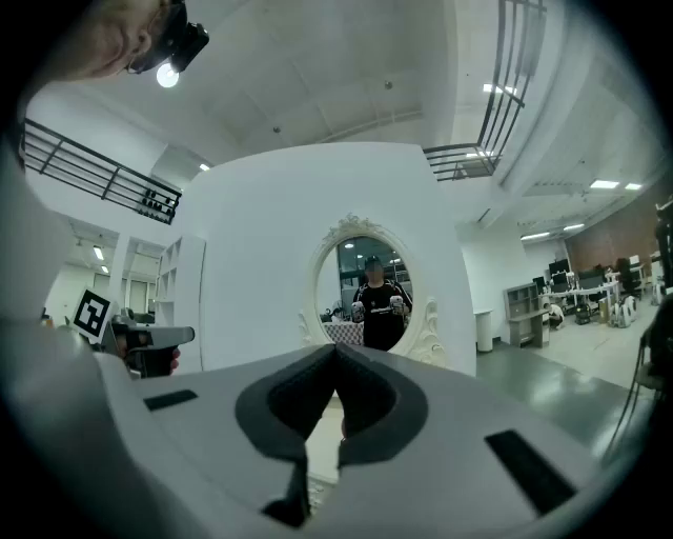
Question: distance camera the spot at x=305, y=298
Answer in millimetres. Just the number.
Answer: 762

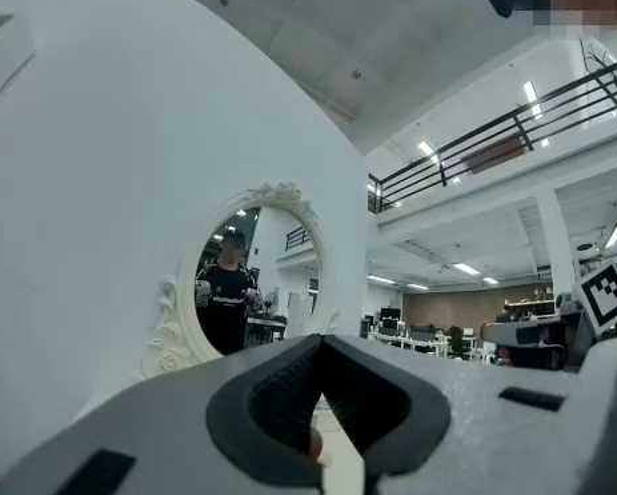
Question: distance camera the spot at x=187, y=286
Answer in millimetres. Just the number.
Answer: 532

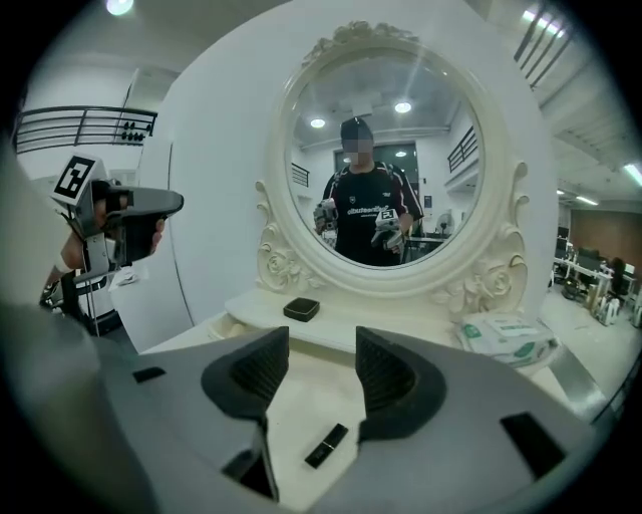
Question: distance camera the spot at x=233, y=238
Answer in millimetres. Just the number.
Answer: 532

